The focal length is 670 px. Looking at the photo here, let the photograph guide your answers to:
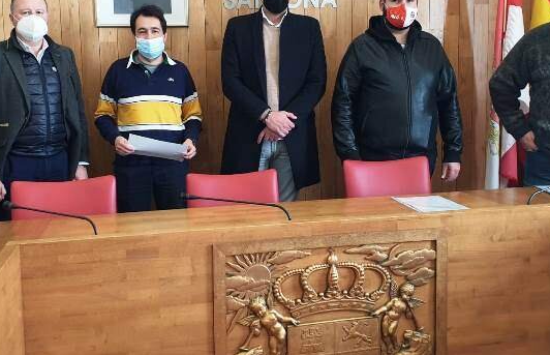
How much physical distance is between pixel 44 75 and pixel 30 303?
1417 mm

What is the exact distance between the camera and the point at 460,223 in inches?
81.7

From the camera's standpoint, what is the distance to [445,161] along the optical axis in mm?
3329

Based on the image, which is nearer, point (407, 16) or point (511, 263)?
point (511, 263)

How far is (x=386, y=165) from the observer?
2744 mm

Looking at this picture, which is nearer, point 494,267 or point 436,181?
point 494,267

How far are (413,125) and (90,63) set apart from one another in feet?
5.82

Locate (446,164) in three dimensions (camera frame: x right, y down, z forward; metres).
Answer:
(0.84, -0.07, 3.32)

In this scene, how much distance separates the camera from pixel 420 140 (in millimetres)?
3231

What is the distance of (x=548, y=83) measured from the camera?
9.27 ft

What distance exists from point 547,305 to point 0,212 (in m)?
2.23

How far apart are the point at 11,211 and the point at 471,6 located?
2950 mm

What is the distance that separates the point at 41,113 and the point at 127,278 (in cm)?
133

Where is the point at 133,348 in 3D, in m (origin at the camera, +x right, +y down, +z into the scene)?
(-0.39, 0.47, 1.86)

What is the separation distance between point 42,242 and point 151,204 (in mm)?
1343

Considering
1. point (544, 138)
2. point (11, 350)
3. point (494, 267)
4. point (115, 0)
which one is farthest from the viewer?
point (115, 0)

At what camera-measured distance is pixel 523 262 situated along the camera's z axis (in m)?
2.13

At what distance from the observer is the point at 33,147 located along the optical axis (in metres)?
2.90

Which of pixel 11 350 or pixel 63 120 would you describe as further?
pixel 63 120

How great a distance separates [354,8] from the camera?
3931 millimetres

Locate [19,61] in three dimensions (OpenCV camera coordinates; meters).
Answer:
(-1.11, -0.50, 2.87)

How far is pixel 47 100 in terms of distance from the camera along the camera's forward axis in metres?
2.90

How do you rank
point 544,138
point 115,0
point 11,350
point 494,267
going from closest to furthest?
1. point 11,350
2. point 494,267
3. point 544,138
4. point 115,0
